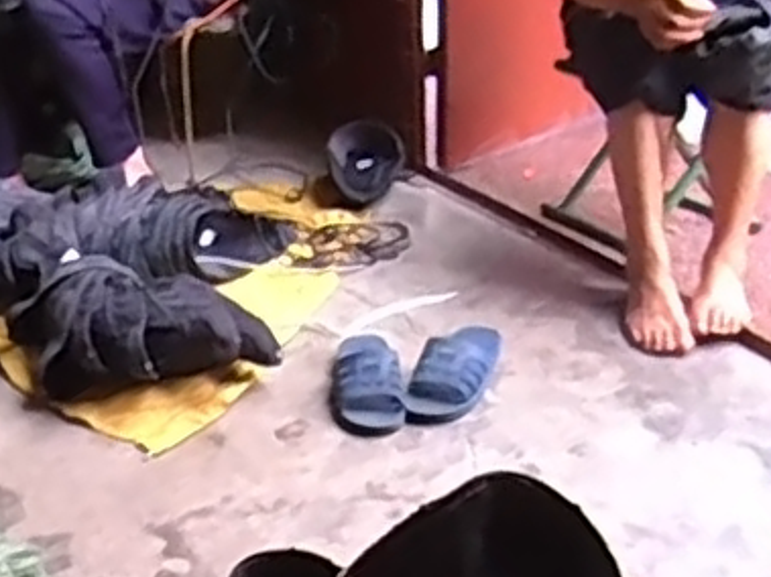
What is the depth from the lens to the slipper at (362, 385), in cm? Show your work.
Edge pixels: (366, 334), (366, 436)
Actual span parallel to the image plane ~ 14.8 cm
Span in the image = 436 - 334 = 102 px
Focal length ~ 1140 px
Depth = focal length * actual span / span in the image = 1140 * 14.8 / 102 = 165.4 cm
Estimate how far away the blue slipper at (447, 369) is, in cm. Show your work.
Edge pixels: (472, 326), (432, 425)
Actual span parallel to the image plane ~ 15.1 cm
Span in the image = sqrt((472 - 432)**2 + (425 - 326)**2) = 107 px
Depth = focal length * actual span / span in the image = 1140 * 15.1 / 107 = 160.9 cm
